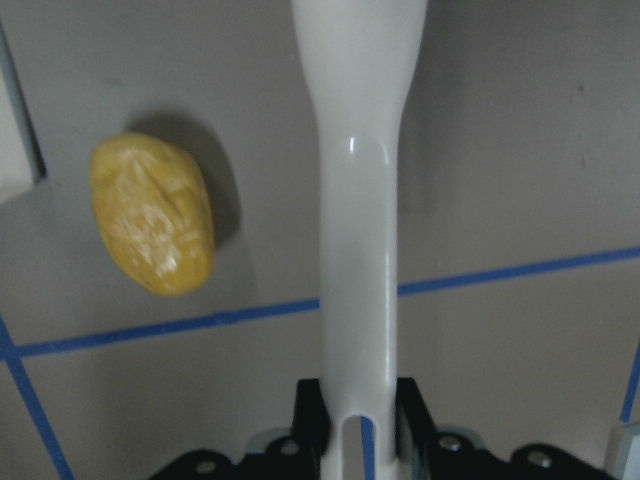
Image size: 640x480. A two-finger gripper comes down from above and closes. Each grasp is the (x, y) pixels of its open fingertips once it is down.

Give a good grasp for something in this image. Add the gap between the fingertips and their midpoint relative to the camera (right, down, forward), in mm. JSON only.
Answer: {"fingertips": [[85, 214], [229, 203]], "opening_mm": 83, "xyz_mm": [-100, -17, 275]}

